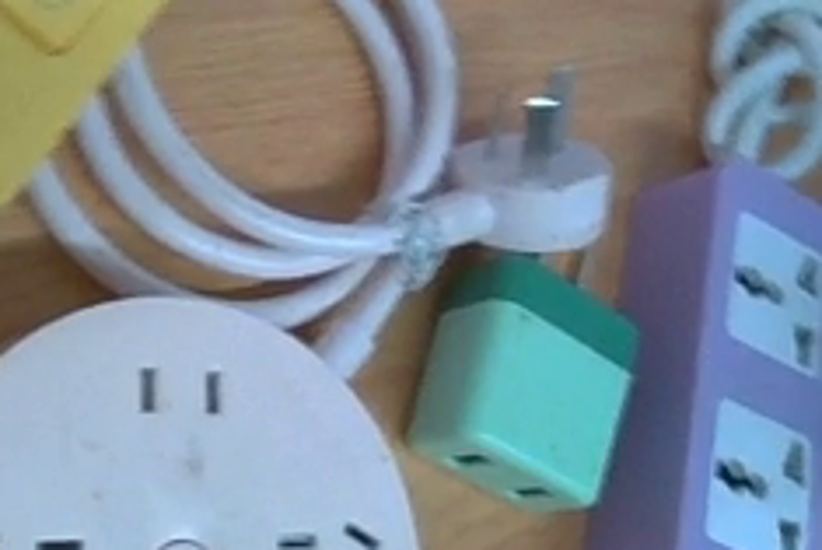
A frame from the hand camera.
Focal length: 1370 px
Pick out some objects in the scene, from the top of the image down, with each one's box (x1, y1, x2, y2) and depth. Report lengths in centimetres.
- white plastic plug: [448, 70, 612, 256], 30.0 cm
- green cube plug adapter: [406, 256, 637, 511], 29.2 cm

